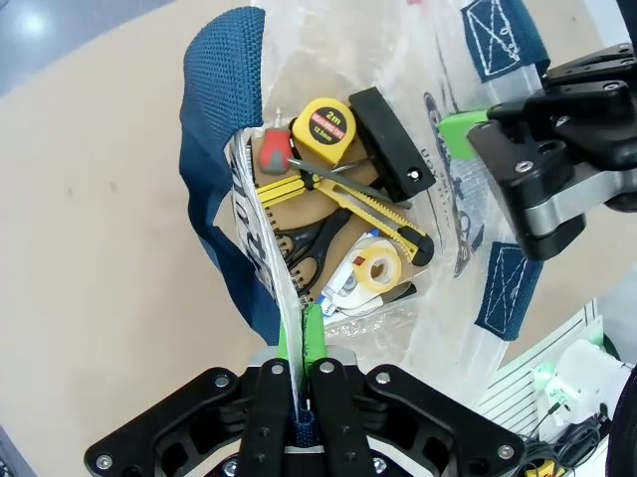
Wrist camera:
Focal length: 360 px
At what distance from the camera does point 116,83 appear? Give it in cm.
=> 34.0 cm
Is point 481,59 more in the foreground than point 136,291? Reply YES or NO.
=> YES
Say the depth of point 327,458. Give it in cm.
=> 7.4 cm
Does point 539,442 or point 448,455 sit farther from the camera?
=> point 539,442
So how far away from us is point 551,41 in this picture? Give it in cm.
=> 41.2 cm
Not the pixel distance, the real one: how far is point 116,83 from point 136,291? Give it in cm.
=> 24.0 cm
